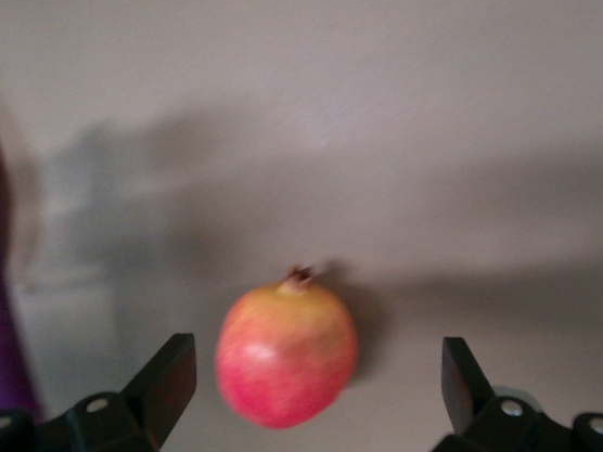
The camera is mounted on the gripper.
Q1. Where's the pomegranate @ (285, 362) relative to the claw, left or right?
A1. left

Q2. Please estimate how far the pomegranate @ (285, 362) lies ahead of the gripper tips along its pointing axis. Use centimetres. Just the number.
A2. 3.7

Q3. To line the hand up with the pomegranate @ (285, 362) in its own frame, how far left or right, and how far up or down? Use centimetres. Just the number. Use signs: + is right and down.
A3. (-2.0, 2.7)

